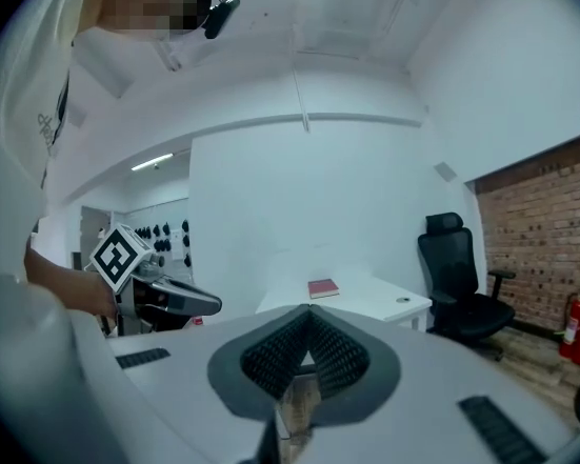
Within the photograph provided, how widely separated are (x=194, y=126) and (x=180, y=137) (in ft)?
0.51

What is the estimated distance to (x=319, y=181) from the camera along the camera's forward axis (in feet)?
3.74

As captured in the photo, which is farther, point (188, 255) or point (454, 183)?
point (188, 255)

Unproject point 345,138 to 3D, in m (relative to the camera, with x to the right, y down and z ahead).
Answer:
(0.448, -0.783, 1.155)

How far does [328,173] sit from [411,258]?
0.96 meters

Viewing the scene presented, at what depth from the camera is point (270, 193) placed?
115.2 centimetres

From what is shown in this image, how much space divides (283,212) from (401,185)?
1.00m

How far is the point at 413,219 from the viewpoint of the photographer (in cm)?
108.4

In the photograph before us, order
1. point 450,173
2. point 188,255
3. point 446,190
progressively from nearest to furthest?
1. point 450,173
2. point 446,190
3. point 188,255

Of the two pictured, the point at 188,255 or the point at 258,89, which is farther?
the point at 188,255

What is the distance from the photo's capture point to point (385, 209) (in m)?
1.10

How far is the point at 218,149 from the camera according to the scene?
3.934ft

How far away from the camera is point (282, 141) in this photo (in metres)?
1.18

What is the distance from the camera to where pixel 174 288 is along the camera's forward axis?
0.621 feet

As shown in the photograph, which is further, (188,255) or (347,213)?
(188,255)

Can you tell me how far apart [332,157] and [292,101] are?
2.072 feet

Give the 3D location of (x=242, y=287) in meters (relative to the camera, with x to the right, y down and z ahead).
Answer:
(-0.349, 0.403, 1.119)

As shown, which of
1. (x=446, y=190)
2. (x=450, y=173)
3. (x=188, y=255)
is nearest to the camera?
(x=450, y=173)

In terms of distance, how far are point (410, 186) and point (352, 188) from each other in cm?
54.8

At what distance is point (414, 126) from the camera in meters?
1.14

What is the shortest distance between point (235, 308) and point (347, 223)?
1049 millimetres

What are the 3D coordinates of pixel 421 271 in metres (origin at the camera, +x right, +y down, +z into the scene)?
(1.089, 0.343, 1.050)

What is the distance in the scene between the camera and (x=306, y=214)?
44.48 inches
